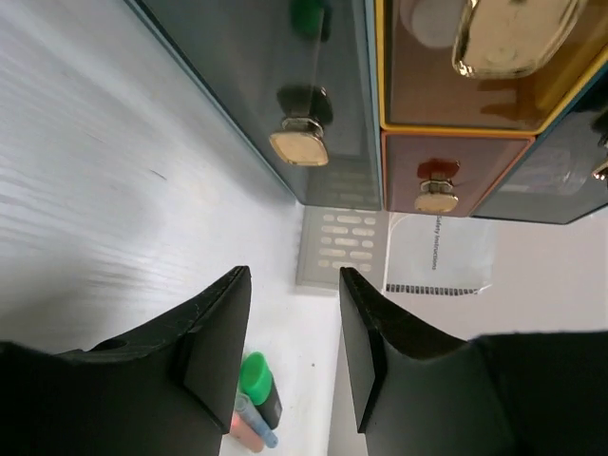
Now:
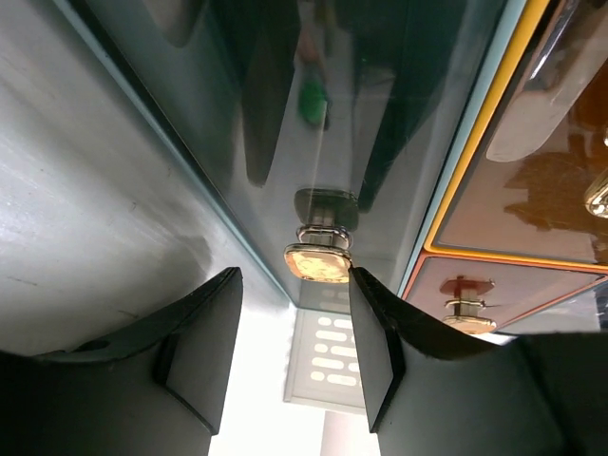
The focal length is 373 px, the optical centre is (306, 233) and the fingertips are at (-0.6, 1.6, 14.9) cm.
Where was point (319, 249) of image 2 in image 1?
[298, 135]
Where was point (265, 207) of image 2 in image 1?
[261, 107]
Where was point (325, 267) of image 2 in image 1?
[305, 151]
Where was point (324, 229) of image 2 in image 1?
[300, 118]
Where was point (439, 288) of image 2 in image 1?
[413, 172]
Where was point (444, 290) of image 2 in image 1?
[418, 174]
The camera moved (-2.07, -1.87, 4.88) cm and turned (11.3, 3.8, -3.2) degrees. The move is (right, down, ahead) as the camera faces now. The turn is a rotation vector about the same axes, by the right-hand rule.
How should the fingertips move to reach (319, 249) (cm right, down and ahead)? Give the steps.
Same point in image 1: (298, 135)
Lens distortion: small
Without the rotation = (298, 135) rotated by (-11.3, -3.8, 3.2) degrees = (277, 210)
Disparity in x = 277 - 319 = -42 px
Pixels from centre = 277 - 306 = -29 px
Depth = (focal length · move right - pixels from centre · move ahead) / disparity = (373 · (-2.07) - (-29) · 4.88) / (-42) = (-772.11 - (-141.52)) / (-42) = -630.59 / (-42) = 15.0 cm
Right of the camera = (x - centre x) · depth / focal length = (319 - 306) · 15.0 / 373 = 0.5 cm
Down from the camera = (y - centre y) · depth / focal length = (249 - 233) · 15.0 / 373 = 0.6 cm
Offset = (right, down, depth) - fingertips = (0.5, 0.6, 15.0) - (-0.6, 1.6, 14.9) = (1.1, -1.0, 0.1) cm
Would the fingertips close on that exact spot? maybe
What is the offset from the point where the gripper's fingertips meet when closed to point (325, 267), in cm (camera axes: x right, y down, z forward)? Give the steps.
Same point in image 1: (305, 151)
Lens distortion: small
Without the rotation = (305, 151) rotated by (-11.3, -3.8, 3.2) degrees = (283, 225)
Disparity in x = 283 - 325 = -42 px
Pixels from centre = 283 - 306 = -23 px
Depth = (focal length · move right - pixels from centre · move ahead) / disparity = (373 · (-2.07) - (-23) · 4.88) / (-42) = (-772.11 - (-112.24)) / (-42) = -659.87 / (-42) = 15.7 cm
Right of the camera = (x - centre x) · depth / focal length = (325 - 306) · 15.7 / 373 = 0.8 cm
Down from the camera = (y - centre y) · depth / focal length = (267 - 233) · 15.7 / 373 = 1.4 cm
Offset = (right, down, depth) - fingertips = (0.8, 1.4, 15.7) - (-0.6, 1.6, 14.9) = (1.4, -0.2, 0.8) cm
Would the fingertips close on that exact spot? maybe
